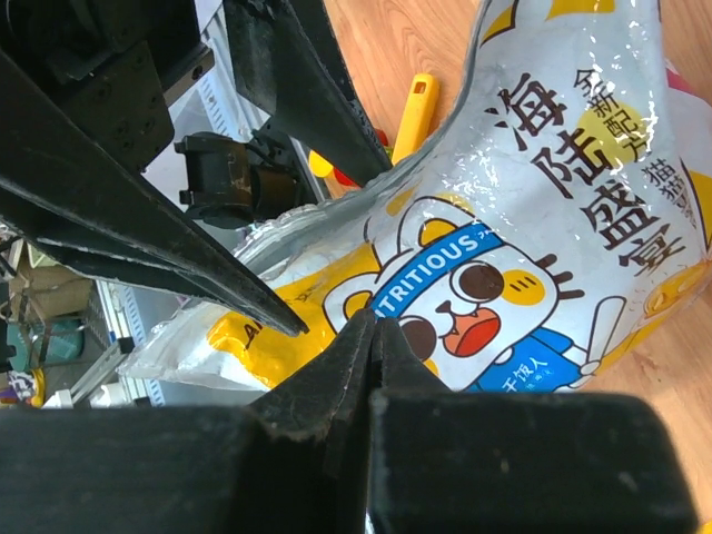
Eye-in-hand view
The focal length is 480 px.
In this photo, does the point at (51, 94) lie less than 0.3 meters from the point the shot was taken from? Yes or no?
yes
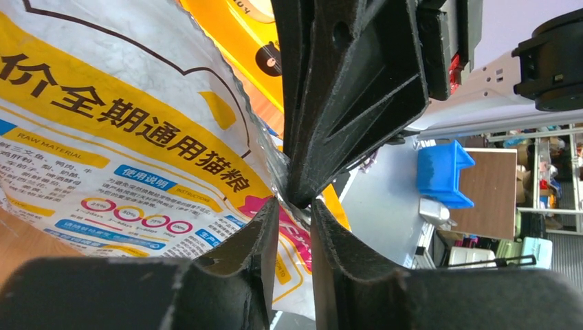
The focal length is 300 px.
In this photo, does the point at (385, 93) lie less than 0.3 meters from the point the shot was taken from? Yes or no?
yes
